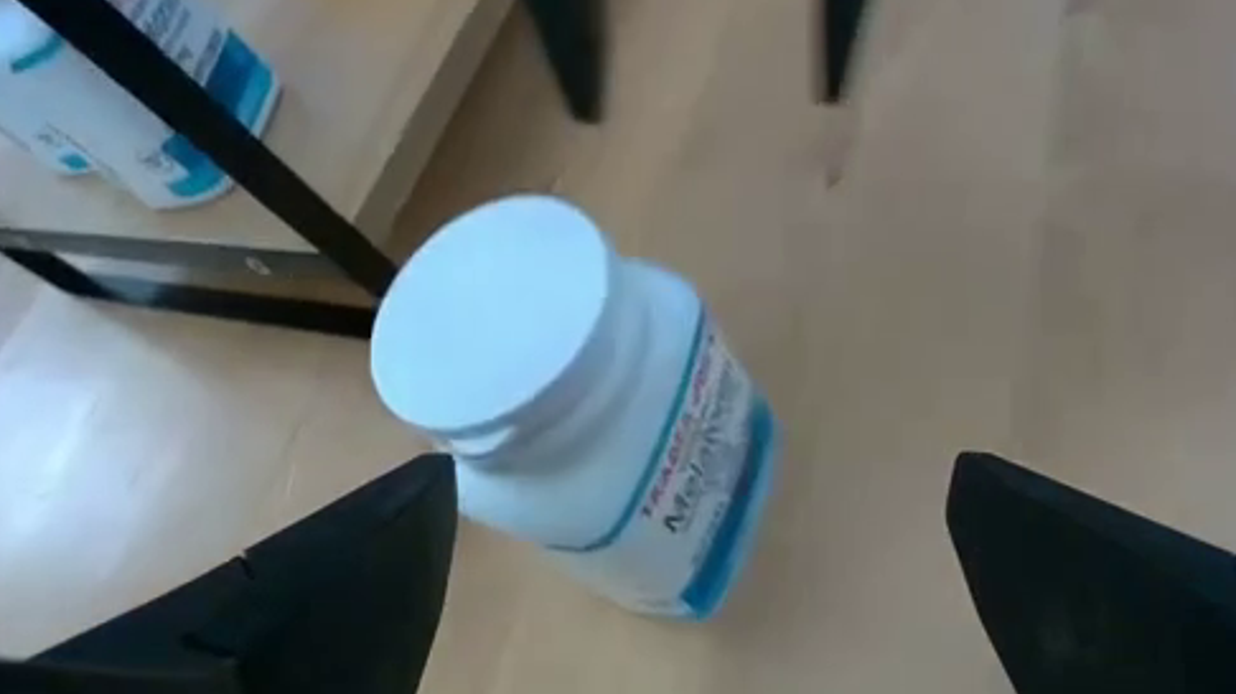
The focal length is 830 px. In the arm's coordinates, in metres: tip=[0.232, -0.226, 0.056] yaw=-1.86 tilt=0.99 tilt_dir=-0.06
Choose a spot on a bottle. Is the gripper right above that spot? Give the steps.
Bottle: pixel (576, 410)
Going straight down, the gripper lands at: (785, 635)
Offset right in the image ≈ -0.015 m
Offset up in the image ≈ 0.011 m
Image right, in the arm's axes = (cos(yaw), sin(yaw)) = (cos(-1.86), sin(-1.86)) = (-0.285, -0.958)
Image up, in the arm's axes = (-sin(yaw), cos(yaw)) = (0.958, -0.285)
Move = offset right · image right + offset up · image up = -0.015 · (-0.285, -0.958) + 0.011 · (0.958, -0.285) = (0.015, 0.011) m
Goal = tip + move = (0.232, -0.226) + (0.015, 0.011) = (0.247, -0.215) m
Distance to move = √(0.015² + 0.011²) = 0.019 m
Lined up (within 0.02 m)? 0.019 < 0.02, so yes
